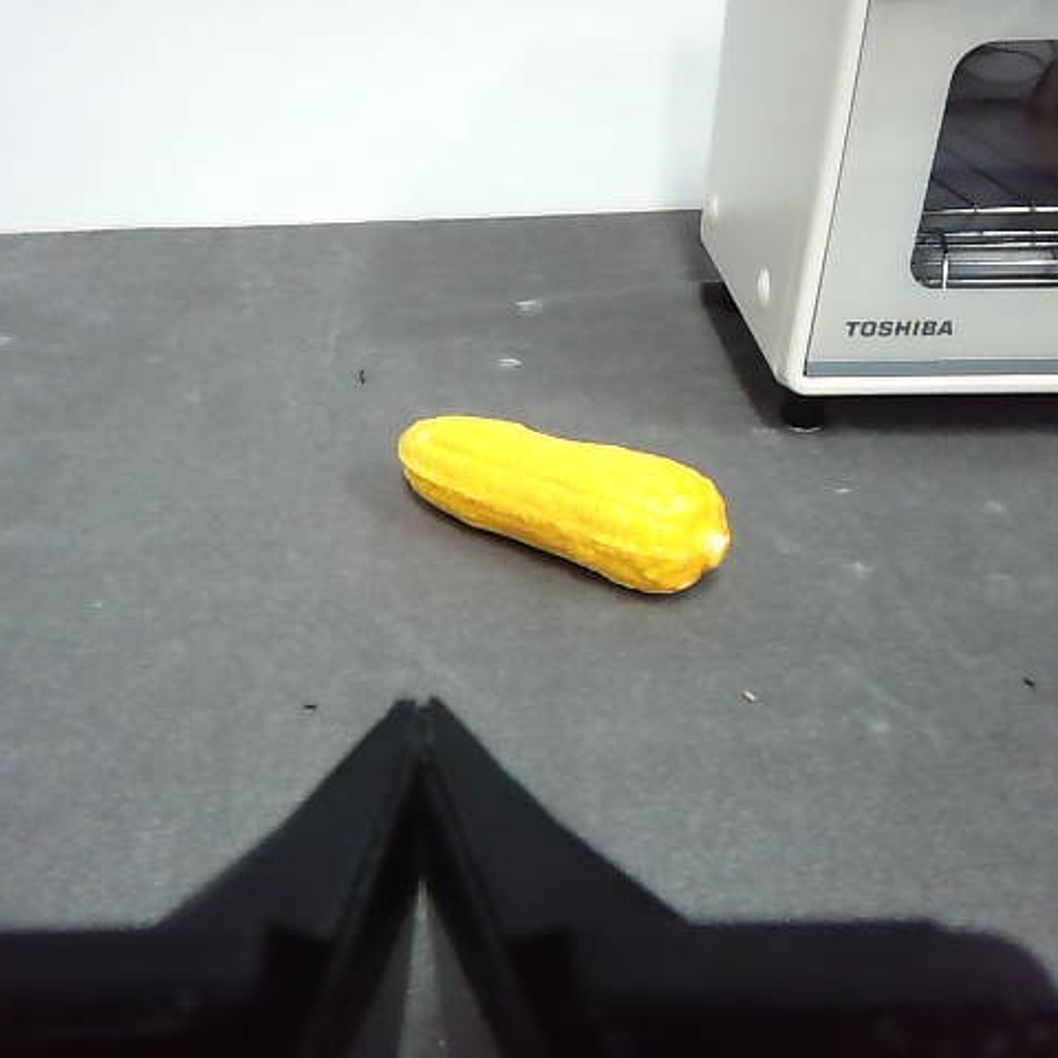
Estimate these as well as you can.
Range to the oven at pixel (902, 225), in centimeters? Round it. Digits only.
38

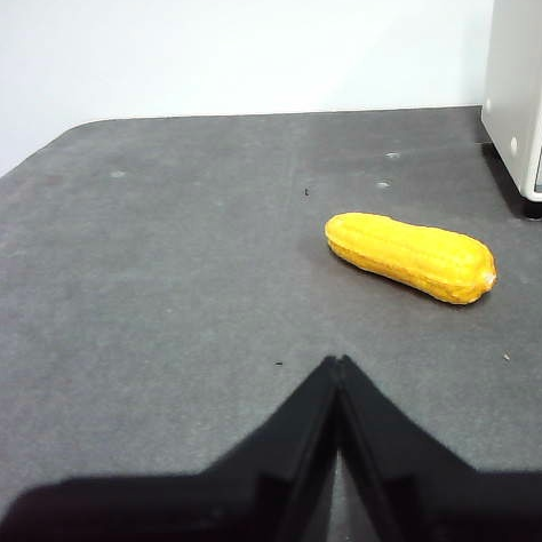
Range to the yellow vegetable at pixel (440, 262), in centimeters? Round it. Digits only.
33

